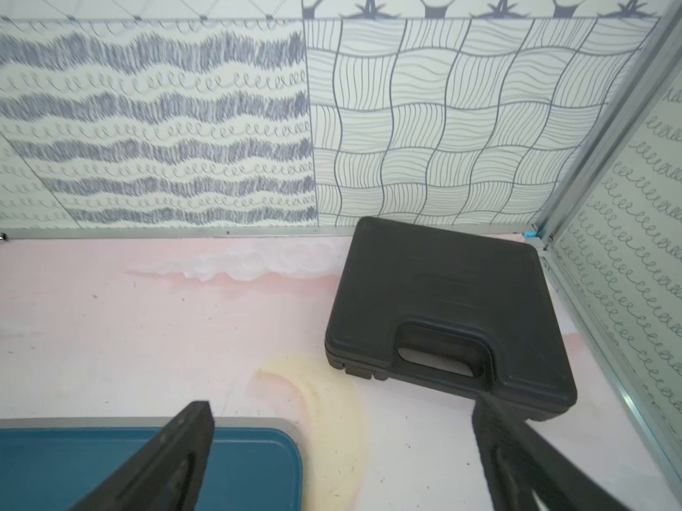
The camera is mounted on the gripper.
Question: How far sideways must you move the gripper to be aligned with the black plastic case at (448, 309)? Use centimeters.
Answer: Right 11.3 centimeters.

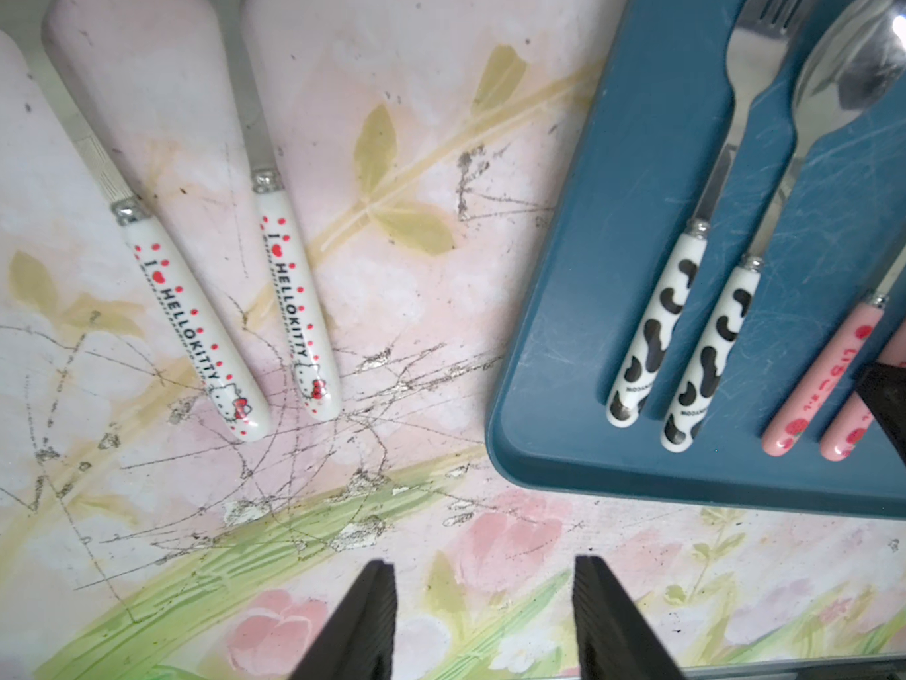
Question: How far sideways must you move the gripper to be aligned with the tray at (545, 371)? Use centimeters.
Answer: Right 2.5 centimeters.

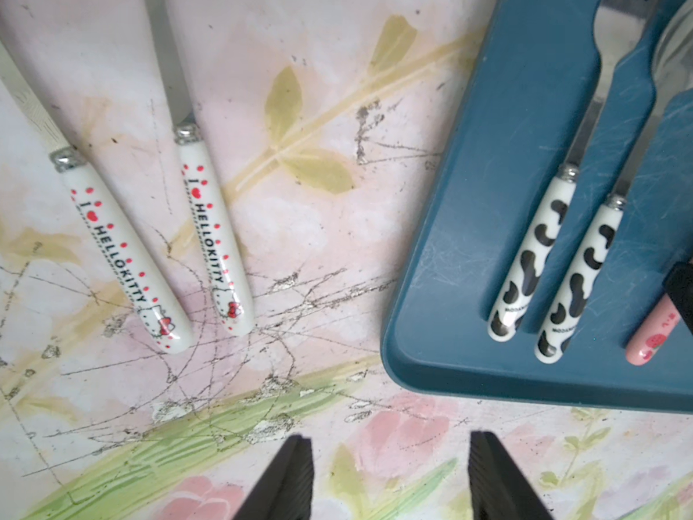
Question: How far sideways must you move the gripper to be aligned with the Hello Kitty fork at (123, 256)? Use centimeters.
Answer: Left 10.1 centimeters.

